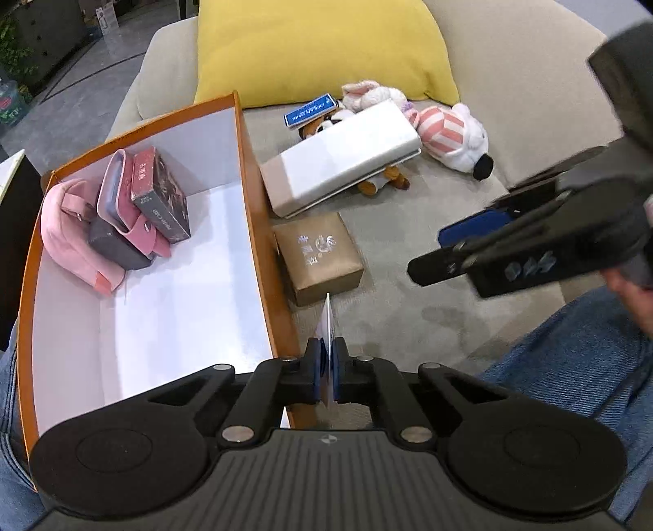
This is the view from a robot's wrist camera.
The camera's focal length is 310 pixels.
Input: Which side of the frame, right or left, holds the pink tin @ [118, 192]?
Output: Left.
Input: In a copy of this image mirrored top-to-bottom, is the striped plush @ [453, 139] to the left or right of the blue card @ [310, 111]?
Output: Right.
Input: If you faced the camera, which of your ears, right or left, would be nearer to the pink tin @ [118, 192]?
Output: Right.
